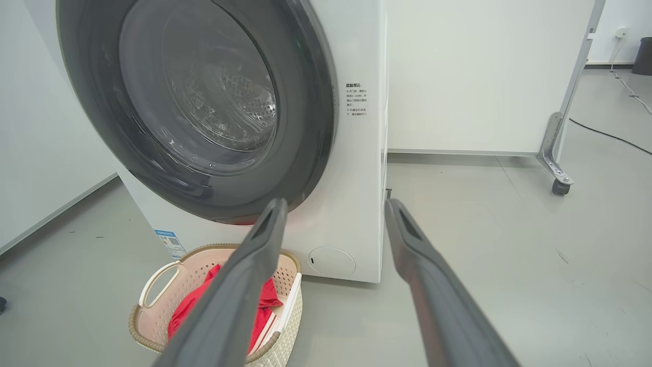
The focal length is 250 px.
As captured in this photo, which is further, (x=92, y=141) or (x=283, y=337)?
(x=92, y=141)

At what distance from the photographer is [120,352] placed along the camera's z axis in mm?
513

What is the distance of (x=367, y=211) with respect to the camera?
0.451 m

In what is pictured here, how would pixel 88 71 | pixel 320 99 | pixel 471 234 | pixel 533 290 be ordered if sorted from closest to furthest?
pixel 320 99 < pixel 88 71 < pixel 533 290 < pixel 471 234

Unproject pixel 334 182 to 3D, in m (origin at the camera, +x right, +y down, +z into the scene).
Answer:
(0.015, -0.036, 0.428)

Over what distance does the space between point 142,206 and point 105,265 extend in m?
0.341

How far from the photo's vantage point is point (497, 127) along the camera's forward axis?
871mm

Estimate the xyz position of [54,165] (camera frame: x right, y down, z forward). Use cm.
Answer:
(-102.5, -14.1, 88.8)

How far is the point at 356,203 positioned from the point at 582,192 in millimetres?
858

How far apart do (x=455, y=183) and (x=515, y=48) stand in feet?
1.472

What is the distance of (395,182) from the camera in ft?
3.152

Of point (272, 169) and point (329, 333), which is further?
point (329, 333)

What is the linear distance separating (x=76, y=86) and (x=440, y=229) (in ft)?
2.830

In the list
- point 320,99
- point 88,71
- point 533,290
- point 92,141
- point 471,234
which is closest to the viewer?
point 320,99

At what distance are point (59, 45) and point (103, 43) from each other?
0.070 metres

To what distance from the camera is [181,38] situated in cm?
38.9

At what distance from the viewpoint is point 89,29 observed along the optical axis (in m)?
0.352

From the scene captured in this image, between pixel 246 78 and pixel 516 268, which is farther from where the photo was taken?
pixel 516 268

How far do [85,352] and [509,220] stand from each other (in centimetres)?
112.3

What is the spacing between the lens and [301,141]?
1.207ft

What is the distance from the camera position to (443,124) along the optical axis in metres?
0.909

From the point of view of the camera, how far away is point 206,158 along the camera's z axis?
491 mm

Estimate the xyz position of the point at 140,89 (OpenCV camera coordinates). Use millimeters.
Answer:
(-337, -207, 439)
